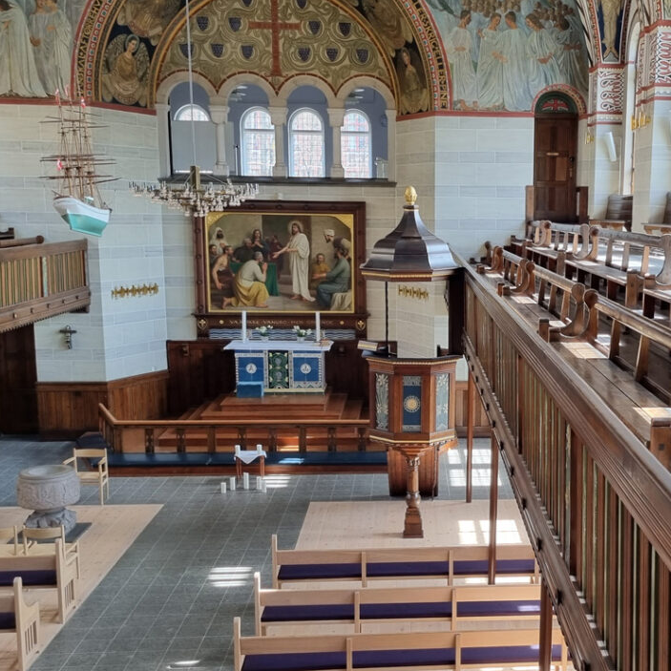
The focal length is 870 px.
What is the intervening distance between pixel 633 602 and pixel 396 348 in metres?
16.2

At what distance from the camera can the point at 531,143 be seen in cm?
1830

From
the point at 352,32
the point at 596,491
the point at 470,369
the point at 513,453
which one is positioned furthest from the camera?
the point at 352,32

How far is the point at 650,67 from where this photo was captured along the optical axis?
1418cm

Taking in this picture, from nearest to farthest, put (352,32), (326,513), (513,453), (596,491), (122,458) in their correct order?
1. (596,491)
2. (513,453)
3. (326,513)
4. (122,458)
5. (352,32)

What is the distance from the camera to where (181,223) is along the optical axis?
19892 mm

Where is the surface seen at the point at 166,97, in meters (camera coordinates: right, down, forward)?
(-3.80, -5.34, 19.88)

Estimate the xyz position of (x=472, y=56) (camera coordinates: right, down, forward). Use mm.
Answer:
(2785, -5635, 17880)

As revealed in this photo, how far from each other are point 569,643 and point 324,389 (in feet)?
51.6

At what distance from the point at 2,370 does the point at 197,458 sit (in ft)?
19.0

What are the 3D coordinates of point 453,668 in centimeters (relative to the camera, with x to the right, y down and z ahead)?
(107, 300, 772)

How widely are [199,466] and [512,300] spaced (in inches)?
360

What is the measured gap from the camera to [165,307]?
20032 mm

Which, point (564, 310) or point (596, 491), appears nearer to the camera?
point (596, 491)

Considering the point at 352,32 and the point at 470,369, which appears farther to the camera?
the point at 352,32

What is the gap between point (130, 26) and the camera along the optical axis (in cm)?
1836

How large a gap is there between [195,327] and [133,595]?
33.8ft

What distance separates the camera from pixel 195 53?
785 inches

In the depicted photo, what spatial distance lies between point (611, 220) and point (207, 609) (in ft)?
38.9

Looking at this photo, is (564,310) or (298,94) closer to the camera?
(564,310)

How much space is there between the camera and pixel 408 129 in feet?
62.4

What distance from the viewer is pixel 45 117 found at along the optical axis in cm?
1787

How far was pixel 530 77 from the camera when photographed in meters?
18.2
